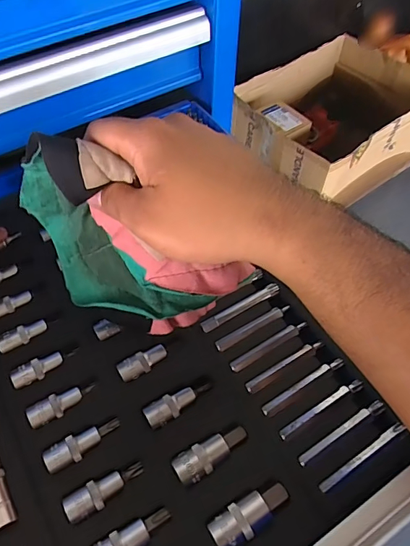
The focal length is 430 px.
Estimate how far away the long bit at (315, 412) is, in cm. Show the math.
Edges: (279, 436), (361, 381)
True size ≈ 6.8 cm
Size in the image = sqrt((361 - 279)^2 + (436 - 381)^2) = 99 px
Distance = focal length * true size / size in the image = 430 * 6.8 / 99 = 29.5 cm
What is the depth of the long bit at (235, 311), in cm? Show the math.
Edges: (202, 328), (278, 286)
True size ≈ 6.9 cm
Size in the image = sqrt((278 - 202)^2 + (328 - 286)^2) = 87 px
Distance = focal length * true size / size in the image = 430 * 6.9 / 87 = 34.1 cm
